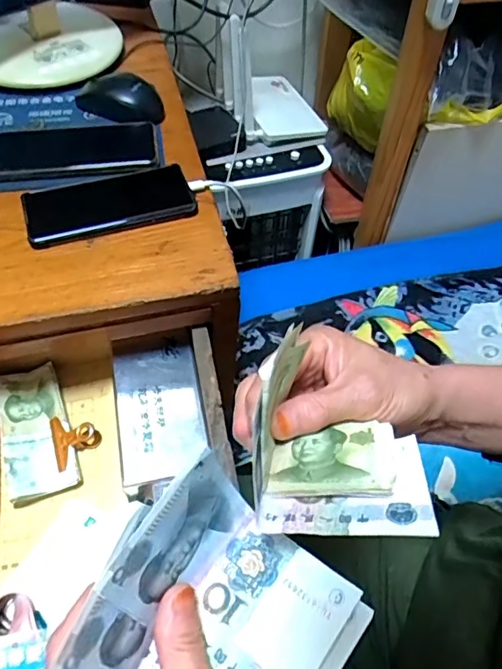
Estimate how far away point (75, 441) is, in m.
0.518
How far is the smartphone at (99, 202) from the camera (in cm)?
52.1
